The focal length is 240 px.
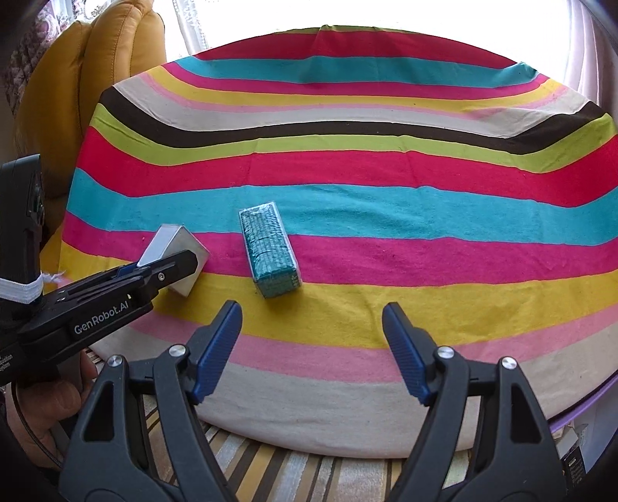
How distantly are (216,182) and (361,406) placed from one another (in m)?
0.265

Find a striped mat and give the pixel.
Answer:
(270, 470)

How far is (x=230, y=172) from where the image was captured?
0.267 m

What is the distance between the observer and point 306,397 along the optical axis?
0.399 feet

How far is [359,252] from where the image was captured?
179mm

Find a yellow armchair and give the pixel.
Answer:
[77,58]

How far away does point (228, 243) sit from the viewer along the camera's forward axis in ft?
0.656

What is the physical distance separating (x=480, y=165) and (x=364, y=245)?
0.200 metres

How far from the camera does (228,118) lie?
14.34 inches

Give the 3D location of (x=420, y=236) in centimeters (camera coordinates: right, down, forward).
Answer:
(8.8, -0.3, 18.0)

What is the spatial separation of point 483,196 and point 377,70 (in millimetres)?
348

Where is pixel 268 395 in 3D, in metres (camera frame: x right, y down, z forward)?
(-0.028, 0.097, 0.124)

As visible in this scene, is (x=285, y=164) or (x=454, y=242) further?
(x=285, y=164)

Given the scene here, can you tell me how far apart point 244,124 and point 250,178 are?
16.2 cm

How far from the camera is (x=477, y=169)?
0.227 meters

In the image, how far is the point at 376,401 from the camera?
115mm

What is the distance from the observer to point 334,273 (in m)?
0.170

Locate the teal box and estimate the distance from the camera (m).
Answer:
[269, 249], 0.156 m

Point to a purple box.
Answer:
(579, 409)

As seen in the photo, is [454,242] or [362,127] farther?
[362,127]

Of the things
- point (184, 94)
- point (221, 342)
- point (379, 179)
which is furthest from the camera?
point (184, 94)
